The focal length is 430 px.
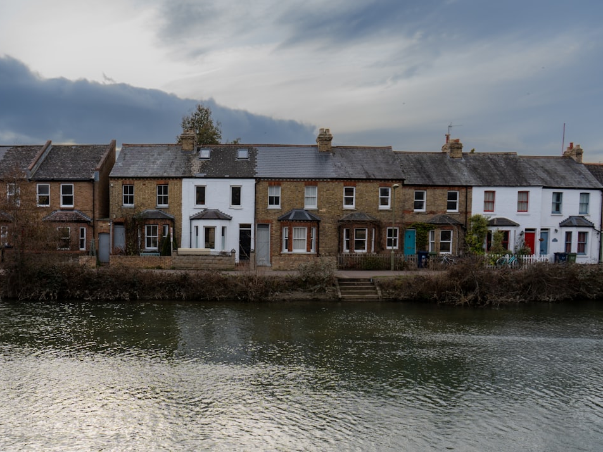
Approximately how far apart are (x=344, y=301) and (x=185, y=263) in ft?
34.3

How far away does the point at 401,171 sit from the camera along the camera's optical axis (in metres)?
33.0

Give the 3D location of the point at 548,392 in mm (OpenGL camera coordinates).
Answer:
(7114, -4795, -12501)

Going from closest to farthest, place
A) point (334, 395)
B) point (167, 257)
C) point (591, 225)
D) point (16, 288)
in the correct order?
1. point (334, 395)
2. point (16, 288)
3. point (167, 257)
4. point (591, 225)

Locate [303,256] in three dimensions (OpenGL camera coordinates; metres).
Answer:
(0.15, -2.09, -29.38)

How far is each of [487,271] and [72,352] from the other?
2126 centimetres

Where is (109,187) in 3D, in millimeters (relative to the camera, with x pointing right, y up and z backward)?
(-14085, 2864, -31579)

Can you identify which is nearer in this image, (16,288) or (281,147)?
(16,288)

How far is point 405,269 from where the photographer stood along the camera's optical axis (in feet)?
94.6

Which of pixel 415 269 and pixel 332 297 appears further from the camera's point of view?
pixel 415 269

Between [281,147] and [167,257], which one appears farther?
[281,147]

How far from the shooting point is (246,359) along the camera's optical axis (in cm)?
1449

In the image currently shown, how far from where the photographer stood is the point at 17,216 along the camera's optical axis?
23.1m

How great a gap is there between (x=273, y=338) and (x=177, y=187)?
59.0ft

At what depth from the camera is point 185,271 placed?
81.2ft

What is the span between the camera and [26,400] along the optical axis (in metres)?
11.3

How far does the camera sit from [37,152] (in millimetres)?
33941

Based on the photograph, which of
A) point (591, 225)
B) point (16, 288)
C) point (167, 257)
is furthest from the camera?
point (591, 225)

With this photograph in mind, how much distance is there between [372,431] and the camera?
33.0 feet

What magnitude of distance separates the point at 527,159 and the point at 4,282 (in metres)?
38.2

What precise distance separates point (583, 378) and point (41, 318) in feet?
69.9

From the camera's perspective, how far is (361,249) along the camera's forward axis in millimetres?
31477

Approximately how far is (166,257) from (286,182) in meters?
10.1
